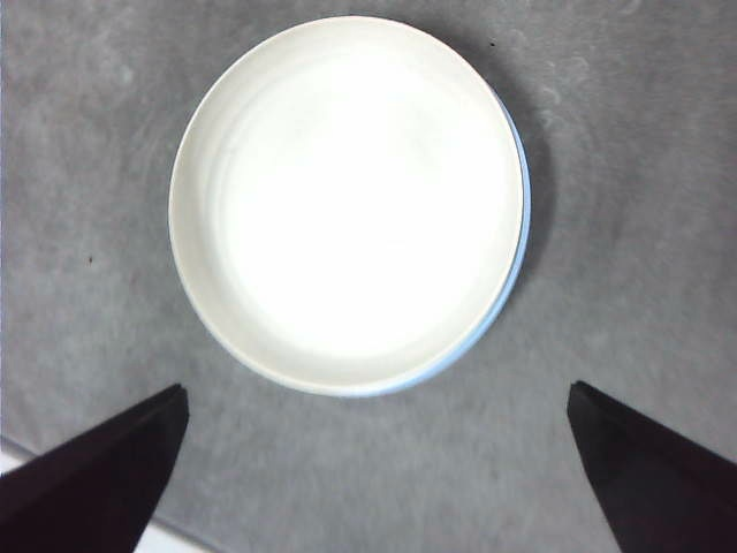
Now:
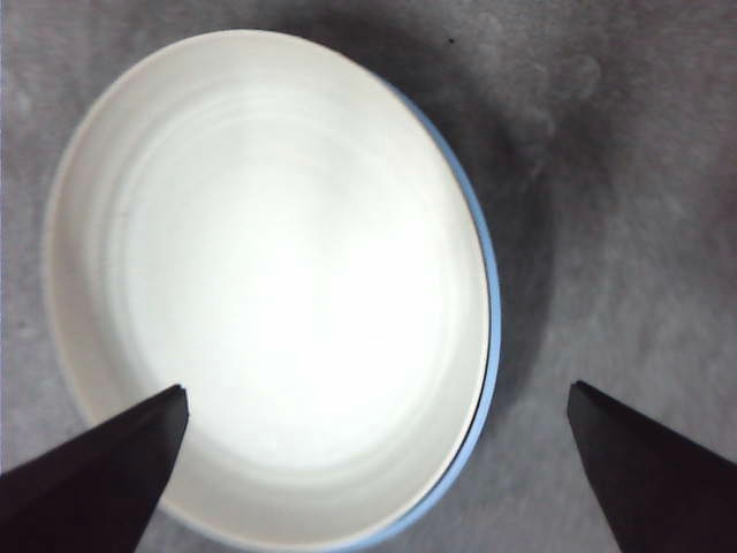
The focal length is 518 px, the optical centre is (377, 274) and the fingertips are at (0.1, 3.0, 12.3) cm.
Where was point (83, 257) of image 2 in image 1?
[196, 186]
